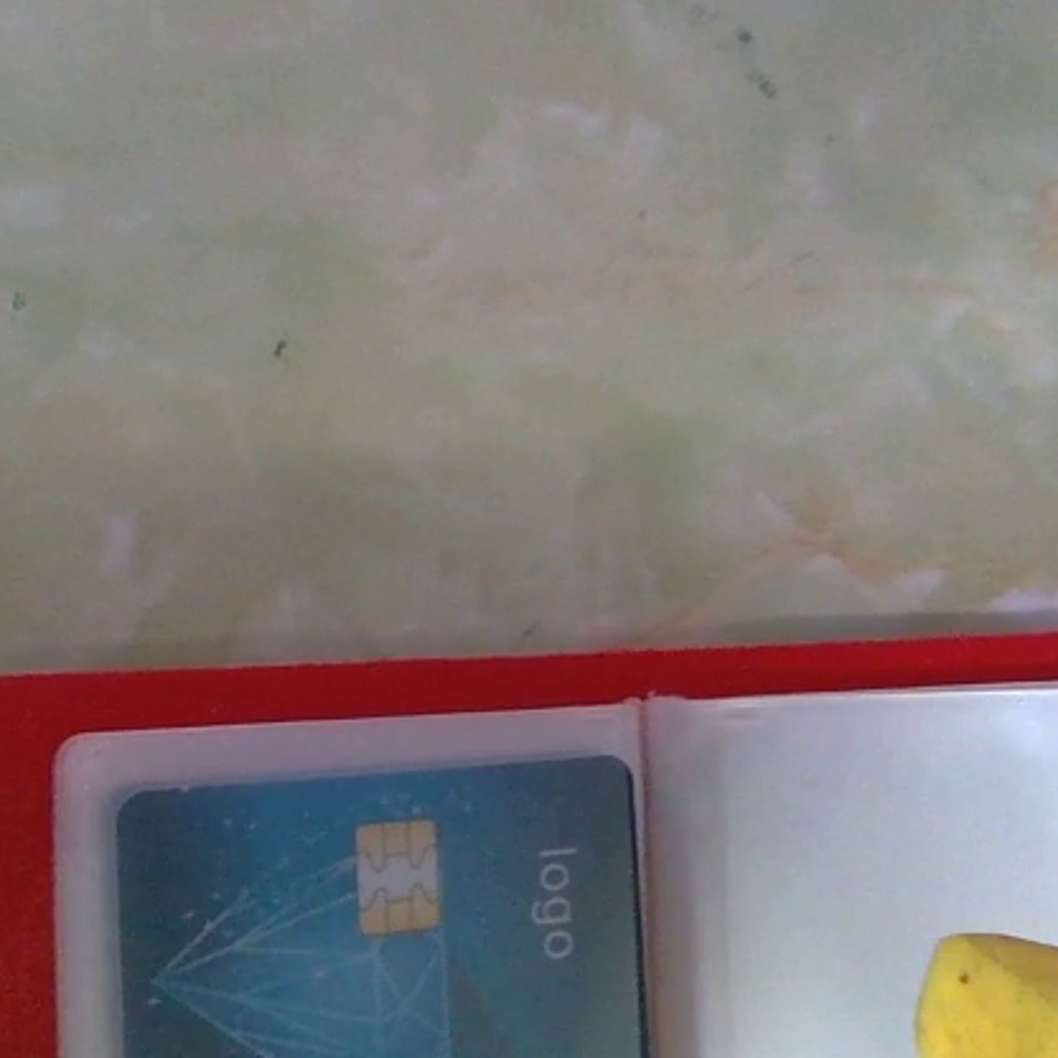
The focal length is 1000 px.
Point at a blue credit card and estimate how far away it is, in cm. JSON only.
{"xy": [385, 967], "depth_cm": 10.0}
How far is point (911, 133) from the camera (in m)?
0.142
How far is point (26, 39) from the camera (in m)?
0.110
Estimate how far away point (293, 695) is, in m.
0.107
